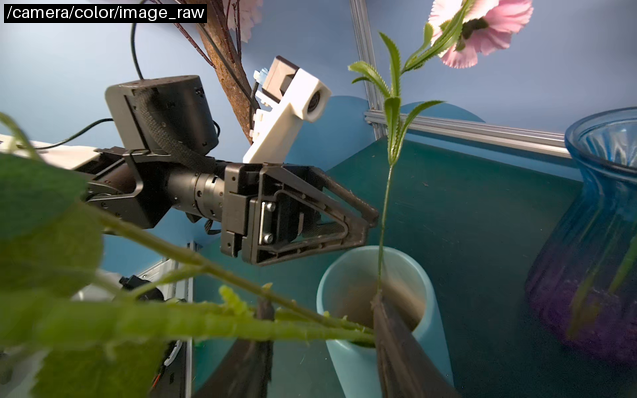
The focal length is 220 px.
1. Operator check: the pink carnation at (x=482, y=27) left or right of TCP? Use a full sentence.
Measured against the claw, the pink carnation at (x=482, y=27) lies right.
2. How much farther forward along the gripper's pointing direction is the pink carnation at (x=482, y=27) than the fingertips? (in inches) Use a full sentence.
To be level with the pink carnation at (x=482, y=27), the gripper must still advance 6.2 inches.
